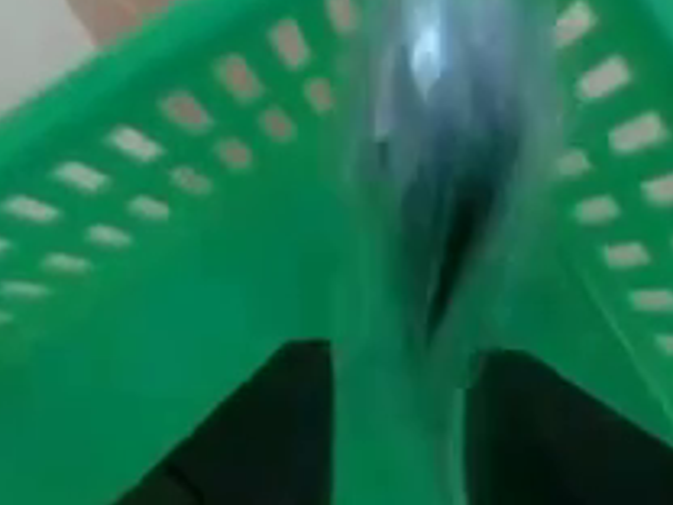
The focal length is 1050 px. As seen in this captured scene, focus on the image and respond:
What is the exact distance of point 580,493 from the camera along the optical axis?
0.242ft

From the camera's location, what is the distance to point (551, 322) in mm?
155

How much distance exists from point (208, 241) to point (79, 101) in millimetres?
59

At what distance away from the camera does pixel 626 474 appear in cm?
7.6

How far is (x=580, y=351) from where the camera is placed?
0.15m

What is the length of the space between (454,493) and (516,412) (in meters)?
0.07

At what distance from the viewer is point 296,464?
0.252ft

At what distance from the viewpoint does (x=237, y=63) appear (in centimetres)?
12.1

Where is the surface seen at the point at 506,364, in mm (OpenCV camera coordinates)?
(16, 10, 100)

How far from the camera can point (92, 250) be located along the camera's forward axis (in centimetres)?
15.3

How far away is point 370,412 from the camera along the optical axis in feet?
0.51

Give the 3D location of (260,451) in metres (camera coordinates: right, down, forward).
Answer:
(-0.006, 0.015, 0.078)

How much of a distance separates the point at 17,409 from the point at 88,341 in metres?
0.01
